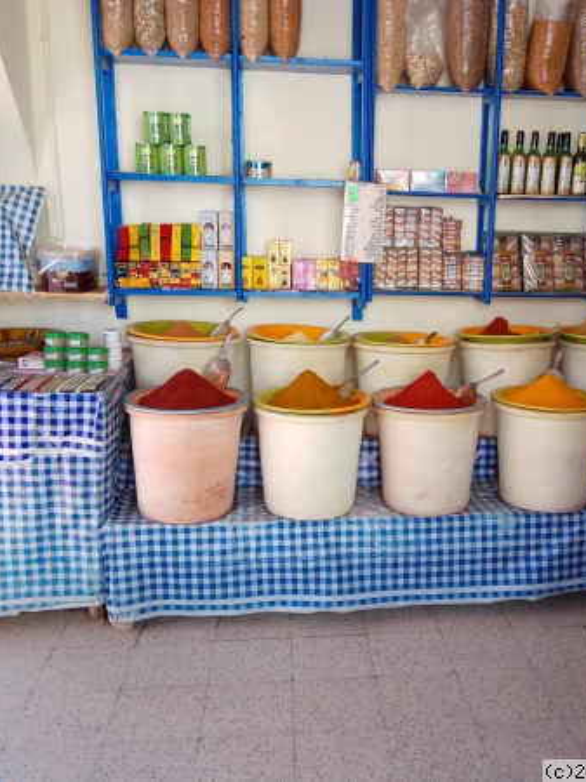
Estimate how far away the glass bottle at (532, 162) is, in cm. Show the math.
Edge pixels: (535, 130), (531, 194)
Actual span ≈ 32.1 cm
Span in pixels = √((535 - 531)² + (194 - 130)²) = 64 px
Focal length ≈ 810 px
Distance = focal length · actual span / span in pixels = 810 · 32.1 / 64 = 406.3 cm
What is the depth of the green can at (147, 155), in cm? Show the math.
Edge pixels: (147, 141), (147, 174)
Actual span ≈ 15.1 cm
Span in pixels = 174 - 141 = 33 px
Distance = focal length · actual span / span in pixels = 810 · 15.1 / 33 = 370.6 cm
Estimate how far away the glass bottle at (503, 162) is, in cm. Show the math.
Edge pixels: (505, 129), (503, 194)
Actual span ≈ 32.3 cm
Span in pixels = √((505 - 503)² + (194 - 129)²) = 65 px
Distance = focal length · actual span / span in pixels = 810 · 32.3 / 65 = 402.5 cm
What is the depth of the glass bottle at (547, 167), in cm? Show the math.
Edge pixels: (552, 131), (547, 195)
Actual span ≈ 32.5 cm
Span in pixels = √((552 - 547)² + (195 - 131)²) = 64 px
Distance = focal length · actual span / span in pixels = 810 · 32.5 / 64 = 411.3 cm
